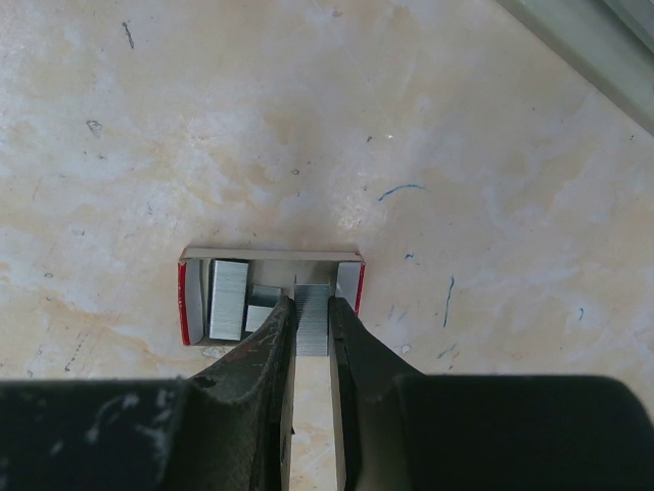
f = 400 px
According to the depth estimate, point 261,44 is 12.8 cm from the camera.
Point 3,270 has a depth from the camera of 14.5 cm.
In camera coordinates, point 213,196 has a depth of 14.4 cm.
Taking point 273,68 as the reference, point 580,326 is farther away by 5.5 cm.
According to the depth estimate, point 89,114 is 13.0 cm from the camera.
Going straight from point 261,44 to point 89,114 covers 6.1 cm.
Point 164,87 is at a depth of 12.9 cm.
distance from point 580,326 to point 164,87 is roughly 20.2 cm
